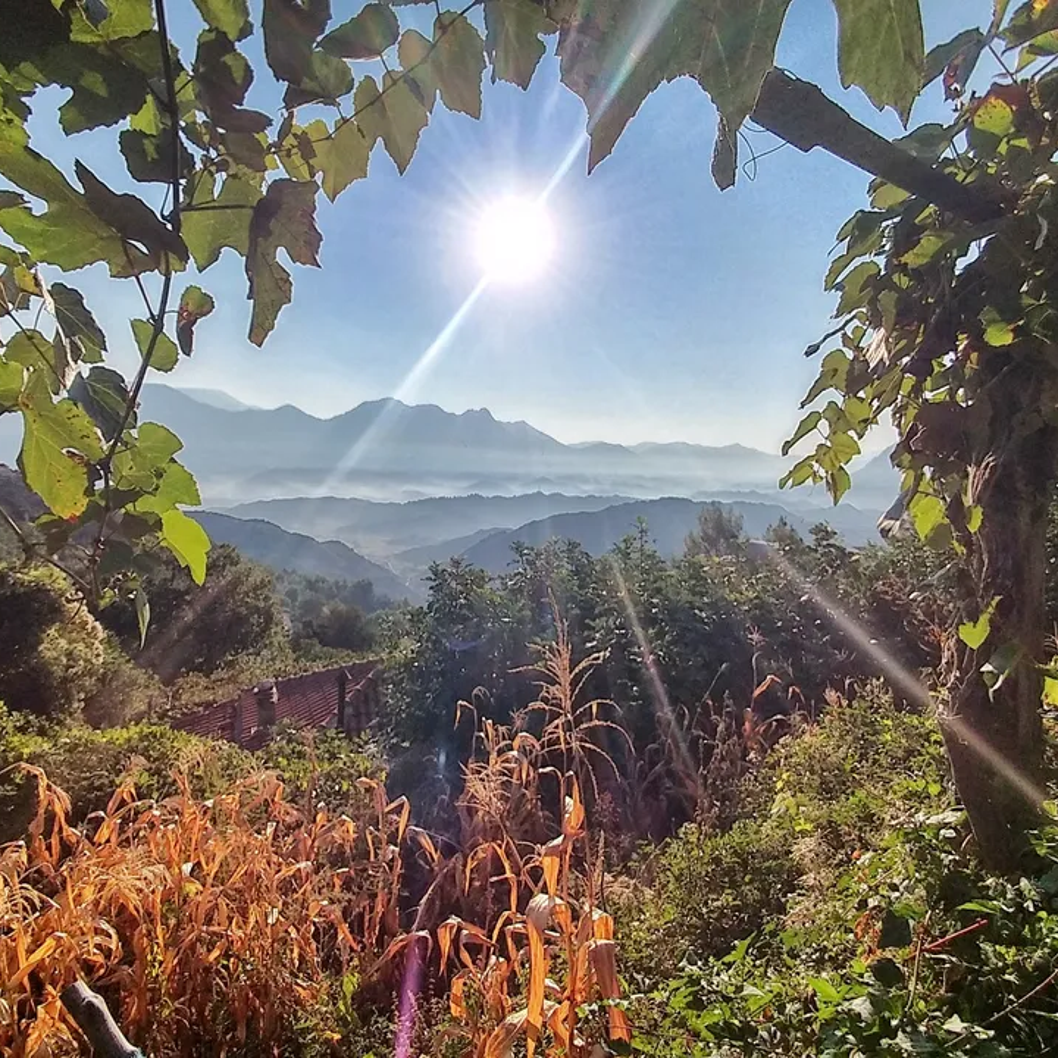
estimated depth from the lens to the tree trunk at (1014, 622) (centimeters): 265.0
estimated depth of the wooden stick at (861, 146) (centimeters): 221.7
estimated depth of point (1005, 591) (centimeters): 263.5
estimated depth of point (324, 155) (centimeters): 167.6
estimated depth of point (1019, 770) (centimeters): 281.5
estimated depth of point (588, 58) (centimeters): 113.5
